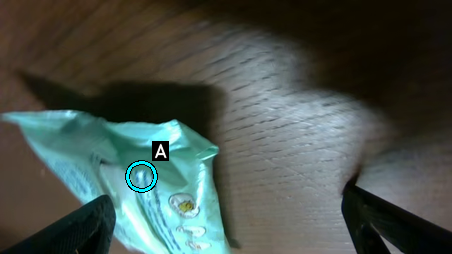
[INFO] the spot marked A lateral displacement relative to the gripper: 0.033 m left
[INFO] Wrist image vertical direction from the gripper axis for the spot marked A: Up
